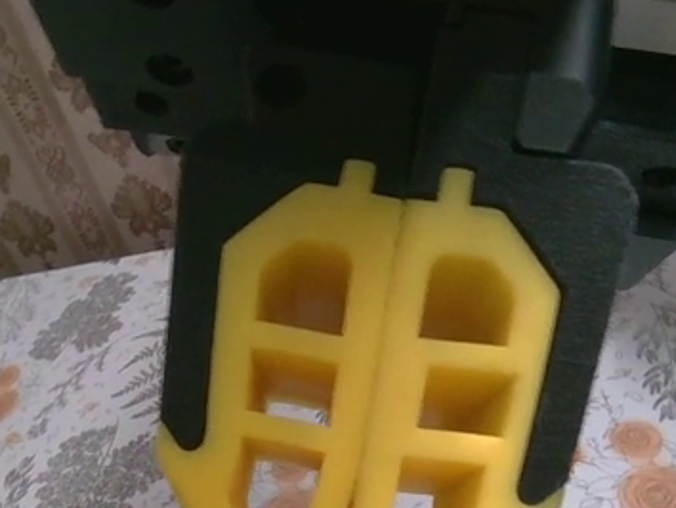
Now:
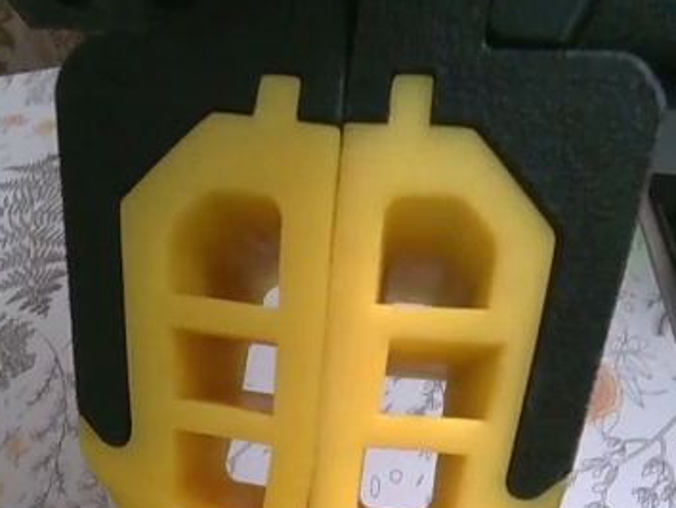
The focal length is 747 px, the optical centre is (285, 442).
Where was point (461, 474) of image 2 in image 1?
moved
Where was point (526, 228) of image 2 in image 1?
moved
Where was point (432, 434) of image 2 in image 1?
moved
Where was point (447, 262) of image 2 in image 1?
moved
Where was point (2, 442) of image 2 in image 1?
out of view
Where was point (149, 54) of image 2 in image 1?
moved
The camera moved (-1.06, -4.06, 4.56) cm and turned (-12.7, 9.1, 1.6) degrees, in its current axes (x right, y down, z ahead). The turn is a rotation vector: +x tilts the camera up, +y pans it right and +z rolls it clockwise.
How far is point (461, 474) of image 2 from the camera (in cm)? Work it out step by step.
In image 1: it moved, so can't triangulate
Estimated depth ≈ 7.7 cm
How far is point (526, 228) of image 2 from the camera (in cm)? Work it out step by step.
In image 1: it moved, so can't triangulate
Estimated depth ≈ 6.7 cm
